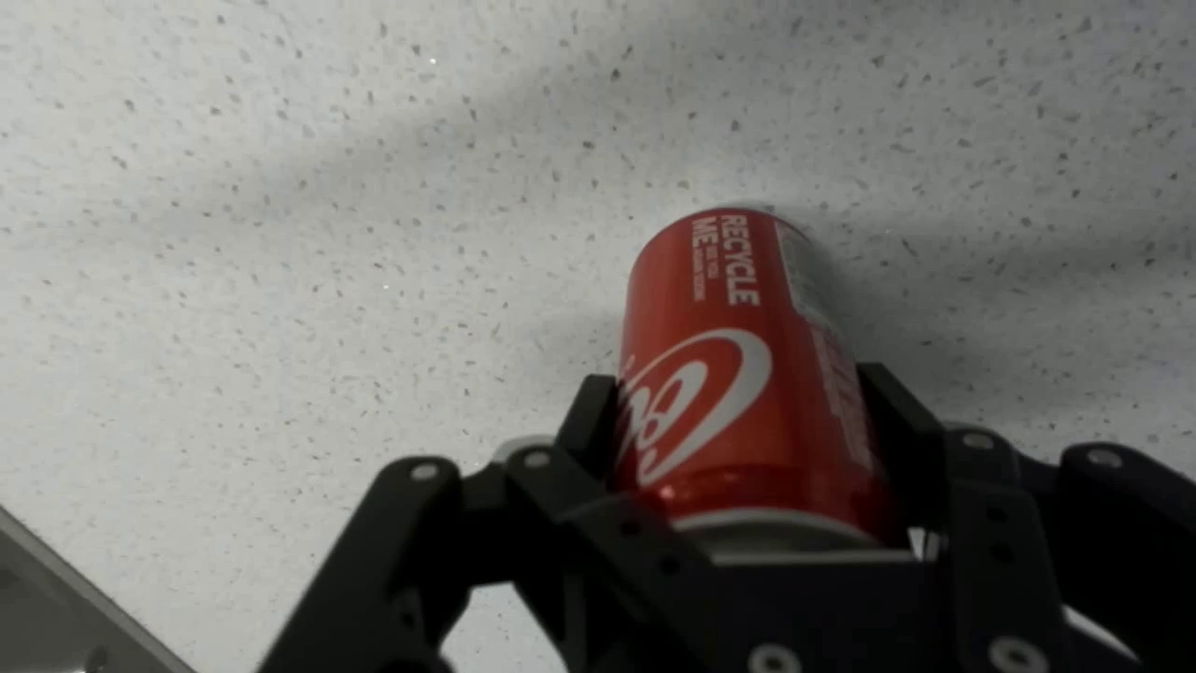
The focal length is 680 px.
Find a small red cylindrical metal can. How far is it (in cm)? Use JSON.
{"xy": [745, 459], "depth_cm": 11.9}
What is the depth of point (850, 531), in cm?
11.4
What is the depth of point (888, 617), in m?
0.084
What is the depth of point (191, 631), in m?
0.372
